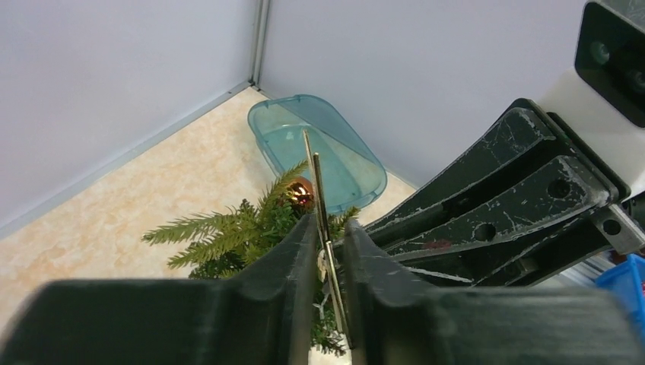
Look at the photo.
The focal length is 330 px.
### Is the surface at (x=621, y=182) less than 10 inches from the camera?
yes

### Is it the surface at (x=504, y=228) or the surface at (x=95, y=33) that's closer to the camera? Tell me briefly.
Pretty sure it's the surface at (x=504, y=228).

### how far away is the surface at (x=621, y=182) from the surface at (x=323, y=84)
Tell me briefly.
About 34.7 inches apart.

